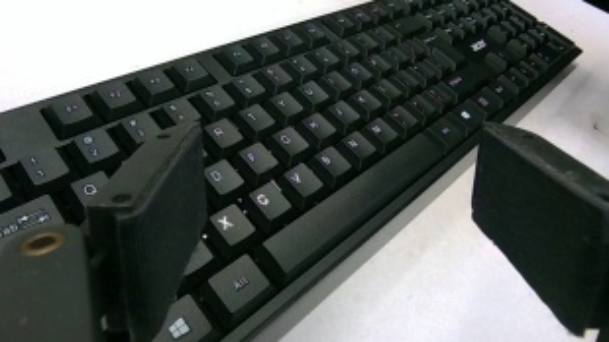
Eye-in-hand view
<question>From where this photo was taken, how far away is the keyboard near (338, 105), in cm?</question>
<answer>22.2</answer>
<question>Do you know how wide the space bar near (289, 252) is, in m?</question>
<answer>0.016</answer>
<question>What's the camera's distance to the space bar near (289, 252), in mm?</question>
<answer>160</answer>
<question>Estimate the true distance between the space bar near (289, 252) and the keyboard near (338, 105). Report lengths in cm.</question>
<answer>8.8</answer>
